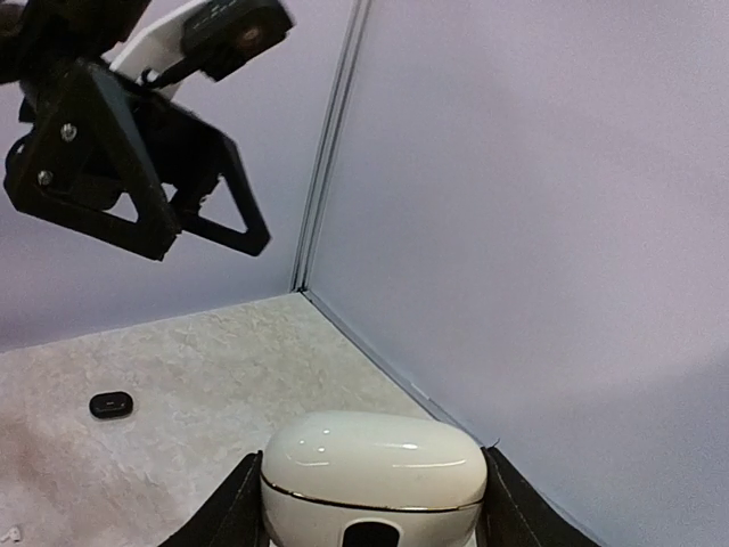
which is deeper pixel (480, 367) or pixel (606, 434)
Reply in plain English.
When pixel (480, 367) and pixel (606, 434) are compared by camera distance, the farther is pixel (480, 367).
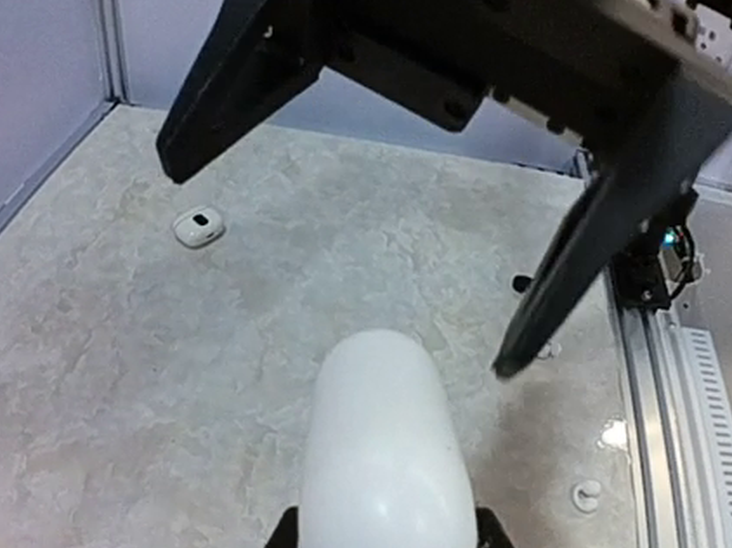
which is deeper pixel (590, 404) or pixel (212, 94)
Reply in plain English.
When pixel (590, 404) and pixel (212, 94) are compared by camera distance, the farther is pixel (590, 404).
